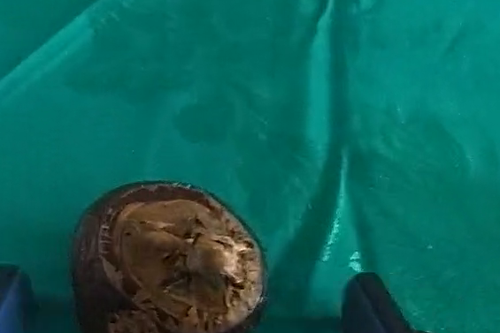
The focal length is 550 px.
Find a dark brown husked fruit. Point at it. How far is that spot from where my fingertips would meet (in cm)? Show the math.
Where the fingertips would meet: at (184, 280), depth ≈ 13.1 cm
Dark brown husked fruit: at (169, 272), depth ≈ 10.1 cm
Ahead = object depth - fingertip depth = 10.1 - 13.1 = -3.0 cm
Right of the fingertips ≈ -0.3 cm
Down from the fingertips ≈ -0.9 cm
Straight-line distance = √(ahead² + right² + down²) = √((-3.0)² + (-0.3)² + (-0.9)²) = 3.1 cm
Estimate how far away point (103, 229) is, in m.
0.11
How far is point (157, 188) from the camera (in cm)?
11.3
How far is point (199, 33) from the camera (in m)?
0.17
